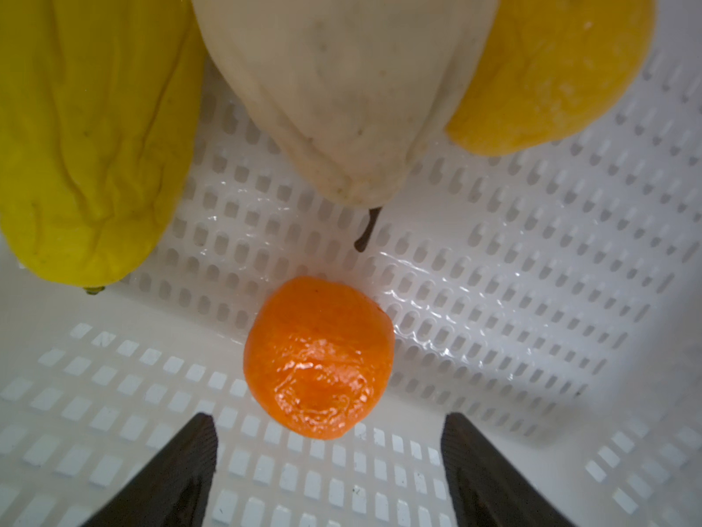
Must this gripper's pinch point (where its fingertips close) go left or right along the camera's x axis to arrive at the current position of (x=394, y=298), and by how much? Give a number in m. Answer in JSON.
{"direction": "right", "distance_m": 0.029}

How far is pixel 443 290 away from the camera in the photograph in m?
0.149

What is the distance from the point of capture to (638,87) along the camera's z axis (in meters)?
0.127

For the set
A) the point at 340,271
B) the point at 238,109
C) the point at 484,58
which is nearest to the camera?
the point at 484,58

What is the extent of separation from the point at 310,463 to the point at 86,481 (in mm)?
79

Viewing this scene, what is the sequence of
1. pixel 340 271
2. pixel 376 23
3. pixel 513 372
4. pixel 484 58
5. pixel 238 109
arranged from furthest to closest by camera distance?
1. pixel 513 372
2. pixel 340 271
3. pixel 238 109
4. pixel 484 58
5. pixel 376 23

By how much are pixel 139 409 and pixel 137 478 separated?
58mm

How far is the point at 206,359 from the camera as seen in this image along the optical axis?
140 millimetres

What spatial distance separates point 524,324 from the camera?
15.8 cm

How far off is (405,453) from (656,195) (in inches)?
6.42

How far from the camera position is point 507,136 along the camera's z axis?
0.090 metres

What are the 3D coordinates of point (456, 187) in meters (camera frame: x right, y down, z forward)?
(0.046, -0.031, 0.134)

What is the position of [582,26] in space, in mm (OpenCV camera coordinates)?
(54, -52, 73)

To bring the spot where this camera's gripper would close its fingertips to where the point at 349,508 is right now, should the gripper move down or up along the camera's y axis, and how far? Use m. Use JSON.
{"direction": "down", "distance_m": 0.043}

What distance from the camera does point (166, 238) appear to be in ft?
0.428

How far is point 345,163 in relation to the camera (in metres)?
0.074

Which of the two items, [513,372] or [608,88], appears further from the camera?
[513,372]

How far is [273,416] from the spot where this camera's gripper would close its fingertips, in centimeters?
2.5

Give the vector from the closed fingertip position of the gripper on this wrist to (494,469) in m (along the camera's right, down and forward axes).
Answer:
(0.041, -0.006, -0.022)

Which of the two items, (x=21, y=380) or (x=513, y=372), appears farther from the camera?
(x=513, y=372)

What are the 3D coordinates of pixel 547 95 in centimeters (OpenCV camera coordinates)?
(5.1, -4.1, 8.1)

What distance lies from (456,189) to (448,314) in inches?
2.30

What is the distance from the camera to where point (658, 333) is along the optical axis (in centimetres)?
16.1

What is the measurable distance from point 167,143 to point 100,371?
0.091m

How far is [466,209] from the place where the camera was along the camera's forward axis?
137 millimetres

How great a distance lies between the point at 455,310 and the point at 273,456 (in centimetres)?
10.5

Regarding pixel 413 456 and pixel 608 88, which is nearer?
pixel 608 88
